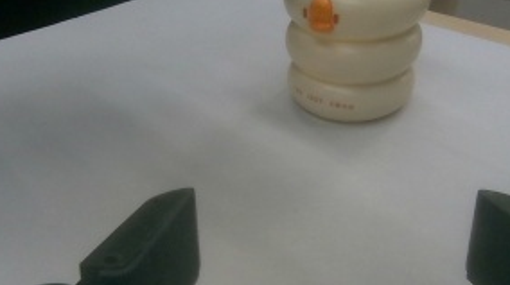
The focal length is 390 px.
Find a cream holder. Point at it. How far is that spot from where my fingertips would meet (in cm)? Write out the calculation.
Where the fingertips would meet: pixel (328, 207), depth ≈ 11.2 cm
Cream holder: pixel (354, 33), depth ≈ 25.1 cm
Ahead = object depth - fingertip depth = 25.1 - 11.2 = 13.9 cm
Right of the fingertips ≈ 2.8 cm
Down from the fingertips ≈ -10.4 cm
Distance = √(ahead² + right² + down²) = √(13.9² + 2.8² + (-10.4)²) = 17.6 cm
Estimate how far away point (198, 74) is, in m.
0.369
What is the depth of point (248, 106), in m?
0.326
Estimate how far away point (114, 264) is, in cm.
6.7
